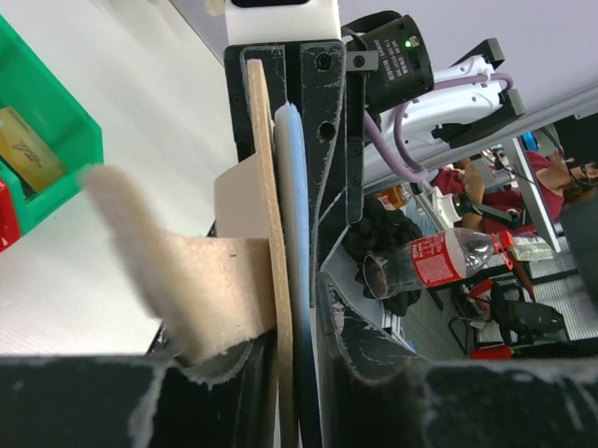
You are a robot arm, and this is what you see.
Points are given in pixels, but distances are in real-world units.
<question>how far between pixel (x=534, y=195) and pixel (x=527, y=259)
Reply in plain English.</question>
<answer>It's about 2.466 m.</answer>
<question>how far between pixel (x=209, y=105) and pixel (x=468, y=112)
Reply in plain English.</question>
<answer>It's about 0.455 m.</answer>
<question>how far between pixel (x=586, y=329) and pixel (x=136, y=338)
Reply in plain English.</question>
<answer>It's about 4.366 m.</answer>
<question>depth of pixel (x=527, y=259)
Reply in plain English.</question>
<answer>Depth: 3.151 m.</answer>
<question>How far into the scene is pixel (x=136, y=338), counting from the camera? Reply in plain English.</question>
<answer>I'd estimate 0.472 m.</answer>
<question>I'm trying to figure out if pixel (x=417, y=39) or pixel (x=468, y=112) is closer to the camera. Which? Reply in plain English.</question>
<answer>Pixel (x=417, y=39) is closer.</answer>
